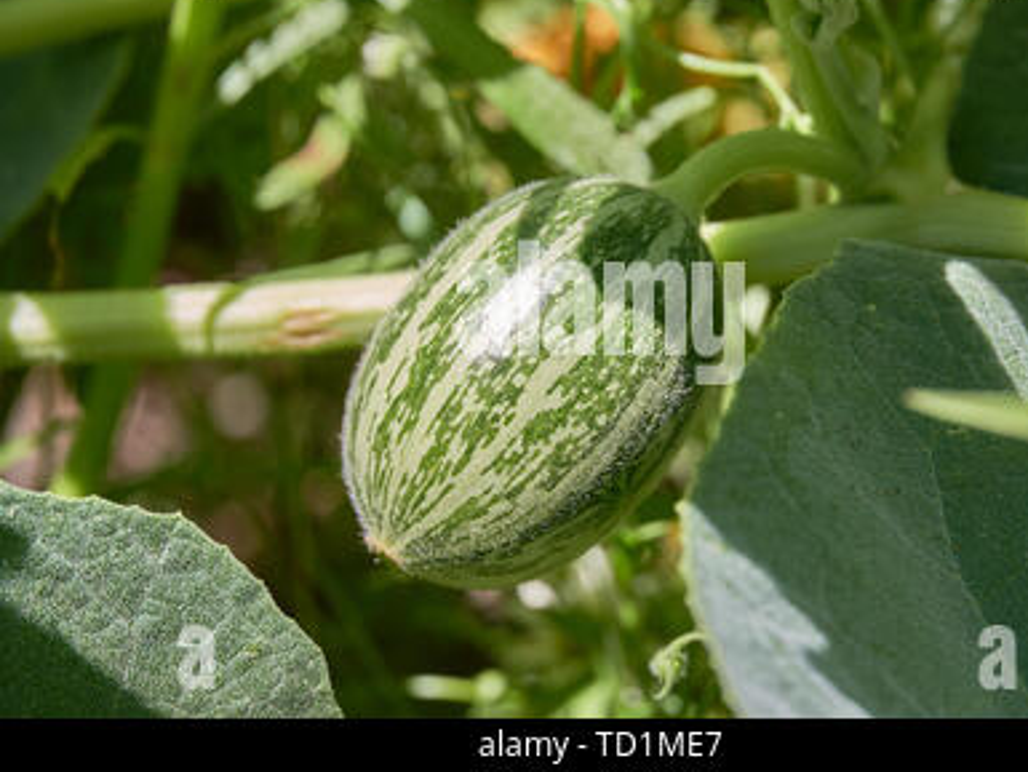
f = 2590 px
### Whats the length of the striped green gourd at [514, 404]
Use m.
Based on the photo, the length of the striped green gourd at [514, 404] is estimated at 0.09 m.

### Does the striped green gourd at [514, 404] fit in 0.1 m of space side to side? (yes/no)
yes

### Do you know how wide the gourd stem at [756, 161] is in m?
Measured across, the gourd stem at [756, 161] comes to 0.01 m.

